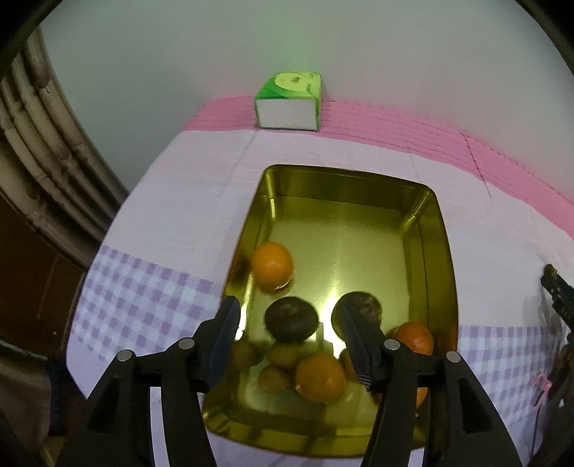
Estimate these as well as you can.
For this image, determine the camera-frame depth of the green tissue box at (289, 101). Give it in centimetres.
27.1 centimetres
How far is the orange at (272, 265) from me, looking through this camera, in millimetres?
173 millimetres
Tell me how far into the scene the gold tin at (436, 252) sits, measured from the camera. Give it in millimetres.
171 millimetres
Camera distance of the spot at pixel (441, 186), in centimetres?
24.7 centimetres
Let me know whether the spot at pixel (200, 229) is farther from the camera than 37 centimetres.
nope
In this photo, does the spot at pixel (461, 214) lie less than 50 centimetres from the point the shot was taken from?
yep
